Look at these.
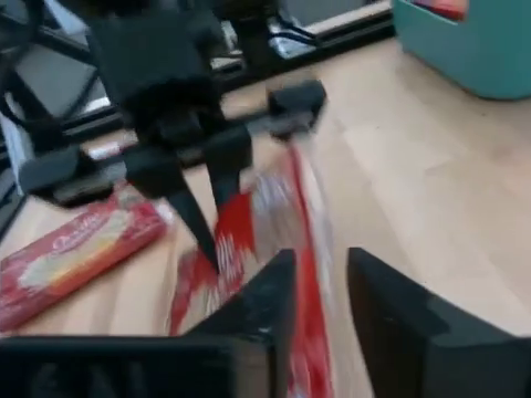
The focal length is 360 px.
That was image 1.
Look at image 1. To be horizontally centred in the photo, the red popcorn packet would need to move right.
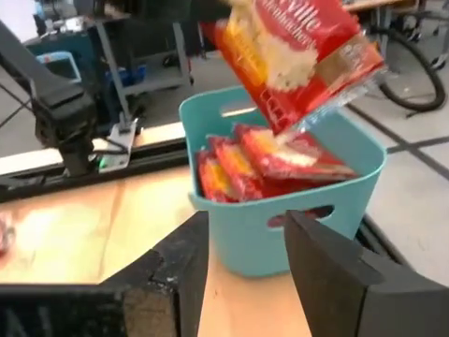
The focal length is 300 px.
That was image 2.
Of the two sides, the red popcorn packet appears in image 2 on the right.
